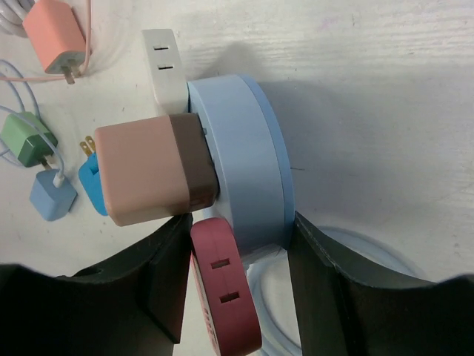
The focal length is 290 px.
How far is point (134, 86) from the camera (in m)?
0.235
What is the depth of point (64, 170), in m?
0.321
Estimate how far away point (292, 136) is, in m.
0.182
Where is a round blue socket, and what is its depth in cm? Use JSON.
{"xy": [248, 148], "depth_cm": 11.9}
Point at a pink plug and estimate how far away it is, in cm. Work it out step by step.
Position in the image: (141, 174)
Edge pixels: (100, 179), (209, 157)
Size in pixels = √((209 − 100)² + (179 − 157)²) = 111 px
True size ≈ 4.5 cm
Depth = focal length × true size / size in pixels = 290 × 4.5 / 111 = 11.8 cm
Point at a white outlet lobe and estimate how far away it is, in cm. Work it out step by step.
Position in the image: (167, 62)
Edge pixels: (151, 73), (182, 67)
Size in pixels = √((182 − 151)² + (73 − 67)²) = 32 px
True size ≈ 1.6 cm
Depth = focal length × true size / size in pixels = 290 × 1.6 / 32 = 14.5 cm
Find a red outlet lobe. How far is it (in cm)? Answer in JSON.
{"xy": [226, 304], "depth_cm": 10.3}
